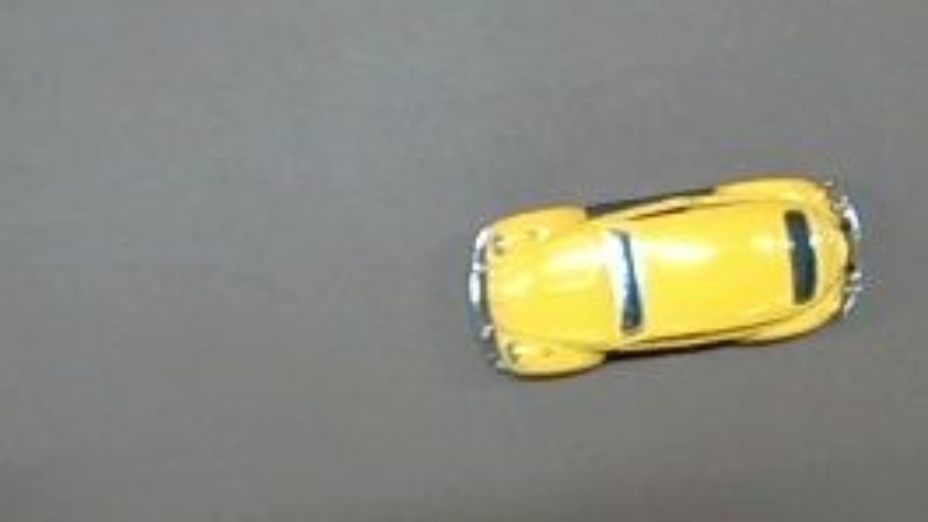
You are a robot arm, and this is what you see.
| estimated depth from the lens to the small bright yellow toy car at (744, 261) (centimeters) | 37.8 |
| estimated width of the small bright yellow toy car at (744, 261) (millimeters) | 44 |
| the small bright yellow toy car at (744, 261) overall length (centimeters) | 11.3 |
